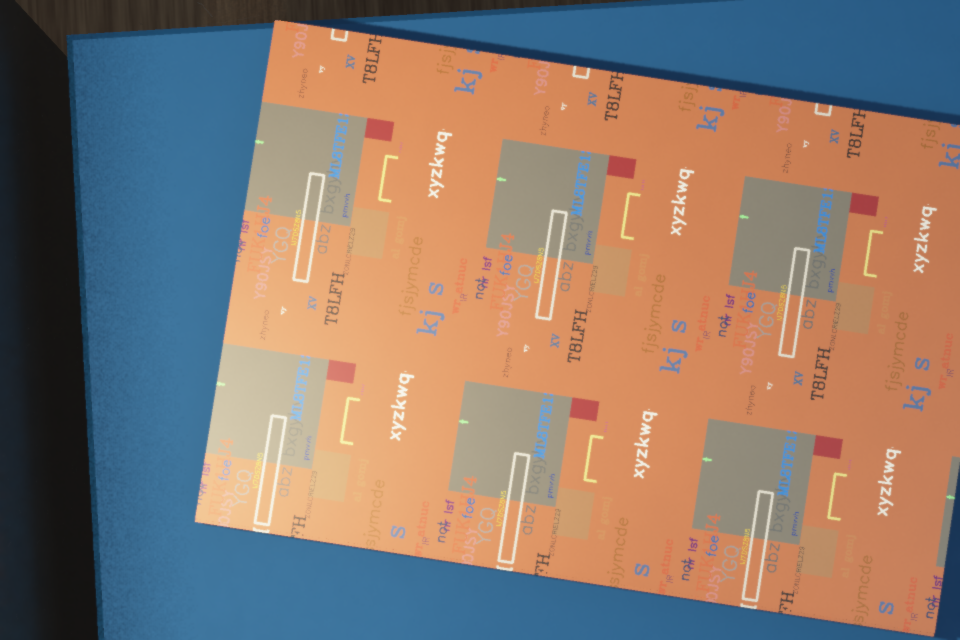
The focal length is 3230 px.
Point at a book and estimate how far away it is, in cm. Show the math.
Pixel: (594, 330)
Endpoints: (564, 578), (642, 76)
Span in pixels = sqrt((642 - 564)^2 + (578 - 76)^2) = 508 px
Real span: about 14.9 cm
Depth = focal length * real span / span in pixels = 3230 * 14.9 / 508 = 94.7 cm
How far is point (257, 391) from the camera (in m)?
0.945
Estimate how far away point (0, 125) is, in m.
0.912
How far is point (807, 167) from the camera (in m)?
0.949
